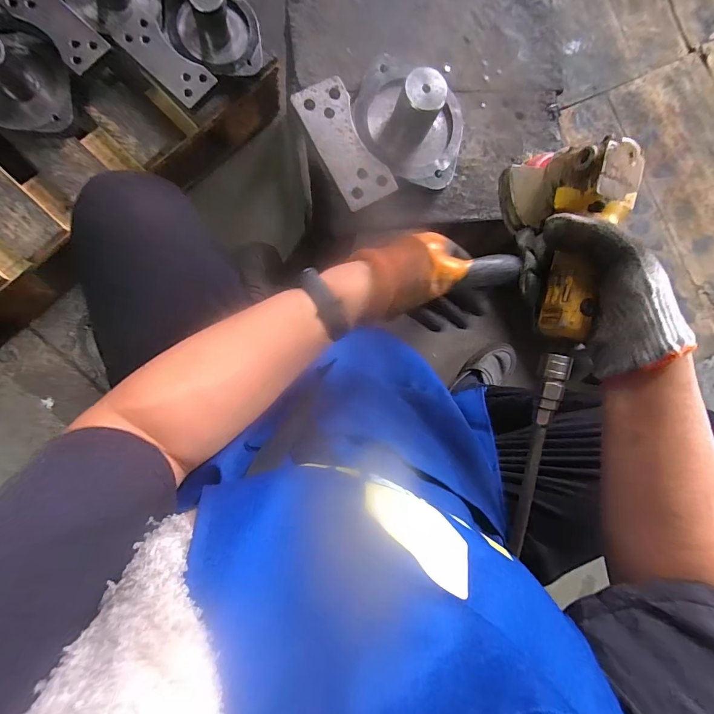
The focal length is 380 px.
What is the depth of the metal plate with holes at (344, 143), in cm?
42.7
